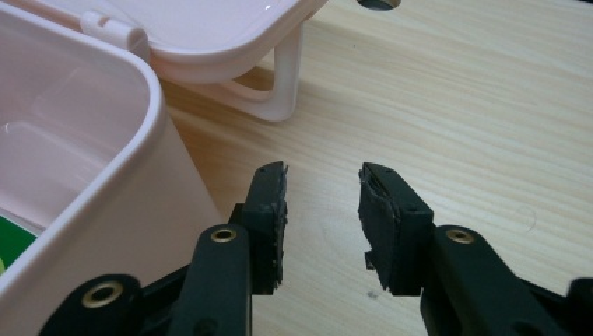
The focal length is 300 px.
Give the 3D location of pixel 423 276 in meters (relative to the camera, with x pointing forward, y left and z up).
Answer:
(0.077, -0.032, -0.027)

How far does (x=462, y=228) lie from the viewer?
73 millimetres

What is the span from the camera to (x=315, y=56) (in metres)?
0.278

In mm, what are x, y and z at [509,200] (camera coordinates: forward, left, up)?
(208, -148, -22)

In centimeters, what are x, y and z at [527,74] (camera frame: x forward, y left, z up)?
(26.7, -20.6, 8.3)

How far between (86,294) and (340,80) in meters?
0.243

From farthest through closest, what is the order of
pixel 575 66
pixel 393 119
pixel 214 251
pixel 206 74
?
pixel 575 66 > pixel 393 119 > pixel 206 74 > pixel 214 251

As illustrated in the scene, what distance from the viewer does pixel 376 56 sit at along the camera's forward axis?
10.93 inches

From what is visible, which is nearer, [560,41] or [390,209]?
[390,209]

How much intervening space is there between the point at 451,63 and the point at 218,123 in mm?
213

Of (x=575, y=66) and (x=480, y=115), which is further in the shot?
(x=575, y=66)

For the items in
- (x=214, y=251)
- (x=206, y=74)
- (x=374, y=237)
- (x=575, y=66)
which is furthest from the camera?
(x=575, y=66)

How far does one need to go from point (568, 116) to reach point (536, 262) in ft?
0.443

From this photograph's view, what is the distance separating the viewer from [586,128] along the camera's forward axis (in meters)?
0.239

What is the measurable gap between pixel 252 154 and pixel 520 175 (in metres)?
0.196

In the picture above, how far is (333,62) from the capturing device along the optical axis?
0.897 feet

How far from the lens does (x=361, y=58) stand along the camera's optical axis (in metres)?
0.276

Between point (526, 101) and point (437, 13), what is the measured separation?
5.02 inches

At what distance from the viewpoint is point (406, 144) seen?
23.0 centimetres

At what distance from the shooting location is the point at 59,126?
224 millimetres

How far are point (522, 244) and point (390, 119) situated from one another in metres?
0.122

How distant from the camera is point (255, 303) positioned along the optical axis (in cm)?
17.6

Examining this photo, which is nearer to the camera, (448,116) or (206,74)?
(206,74)
